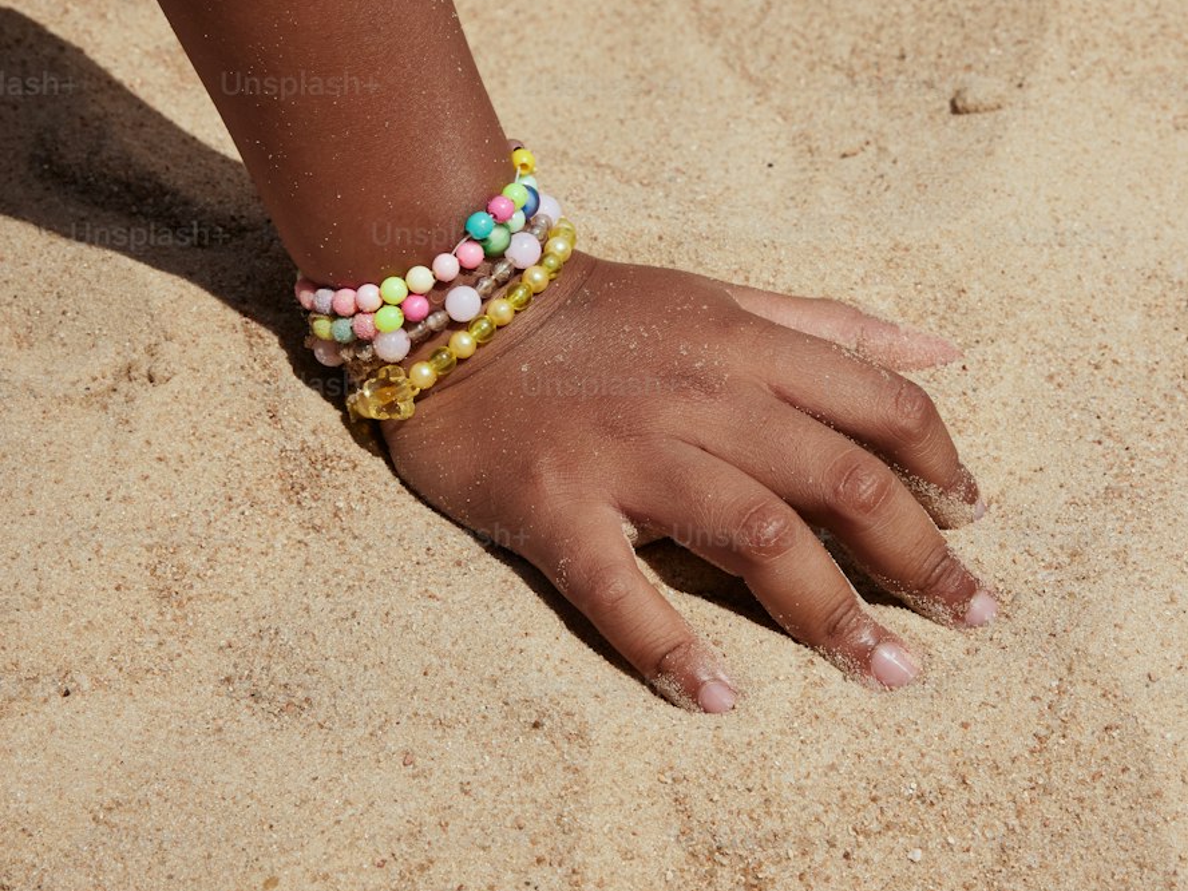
Query: Find the depth of the pastel beaded bracelet near (x=440, y=300).
Result: 53 cm
Query: So how far away from us is the yellow beaded bracelet near (x=464, y=341) in this picture?
Result: 53 cm
Query: The pastel beaded bracelet near (x=440, y=300): how long?
Result: 5 cm
Query: Give me a length estimate for the yellow beaded bracelet near (x=464, y=341).
Result: 6 cm
